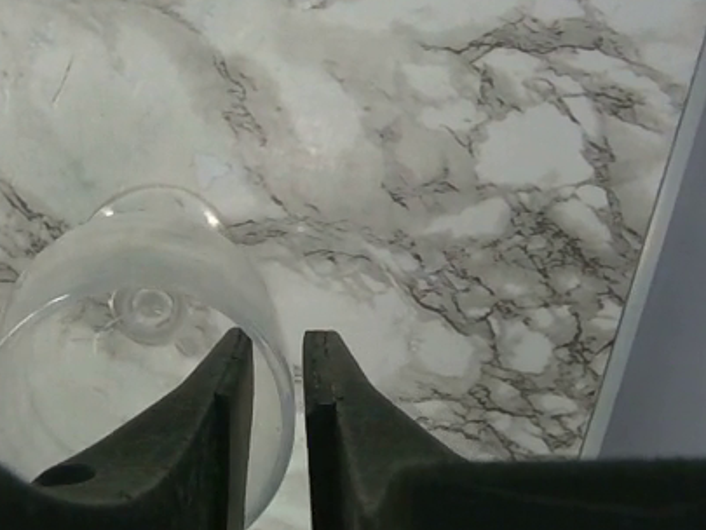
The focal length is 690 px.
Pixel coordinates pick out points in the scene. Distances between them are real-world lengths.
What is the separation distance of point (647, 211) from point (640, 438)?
0.117 m

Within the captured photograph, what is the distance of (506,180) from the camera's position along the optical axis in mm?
323

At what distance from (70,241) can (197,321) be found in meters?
0.064

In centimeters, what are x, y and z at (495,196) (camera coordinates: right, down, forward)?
(6.6, -3.2, 32.3)

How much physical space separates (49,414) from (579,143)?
0.270 m

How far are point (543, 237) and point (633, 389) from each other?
105 millimetres

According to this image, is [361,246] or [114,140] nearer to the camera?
[114,140]

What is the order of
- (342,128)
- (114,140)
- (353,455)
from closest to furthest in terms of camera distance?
(353,455)
(114,140)
(342,128)

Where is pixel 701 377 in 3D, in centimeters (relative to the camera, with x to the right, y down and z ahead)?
(17.0, 5.5, 34.4)

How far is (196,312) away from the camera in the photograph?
0.298 metres

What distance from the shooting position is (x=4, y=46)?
26.4 cm

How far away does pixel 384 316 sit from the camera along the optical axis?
12.62 inches

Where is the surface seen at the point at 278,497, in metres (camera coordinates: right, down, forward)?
(-0.036, 0.110, 0.324)

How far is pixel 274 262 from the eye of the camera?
304 millimetres

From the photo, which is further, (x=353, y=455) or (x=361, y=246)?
(x=361, y=246)

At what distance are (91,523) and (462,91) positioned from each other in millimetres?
292

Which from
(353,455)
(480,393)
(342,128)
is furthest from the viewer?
(480,393)

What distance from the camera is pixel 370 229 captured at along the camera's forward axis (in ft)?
1.024

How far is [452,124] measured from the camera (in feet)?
1.027

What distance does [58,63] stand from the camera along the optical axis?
0.270m

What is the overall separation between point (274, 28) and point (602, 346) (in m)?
0.220

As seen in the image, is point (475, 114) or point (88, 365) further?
point (475, 114)

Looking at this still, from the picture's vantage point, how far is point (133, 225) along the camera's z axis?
286 mm
